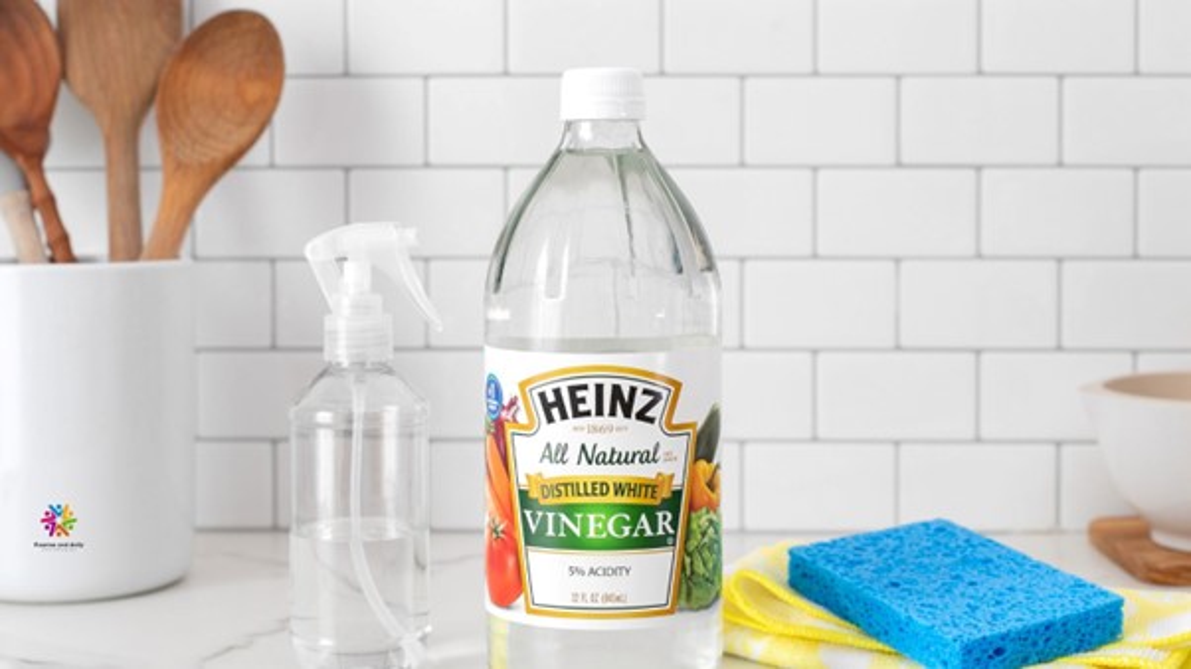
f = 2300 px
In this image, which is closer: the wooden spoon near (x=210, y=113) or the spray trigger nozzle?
Going with the spray trigger nozzle.

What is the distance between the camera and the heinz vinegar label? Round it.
It's roughly 85 centimetres from the lens.

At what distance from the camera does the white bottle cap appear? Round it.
The camera is 86 centimetres from the white bottle cap.

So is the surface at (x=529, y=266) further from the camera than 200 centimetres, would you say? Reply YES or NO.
NO

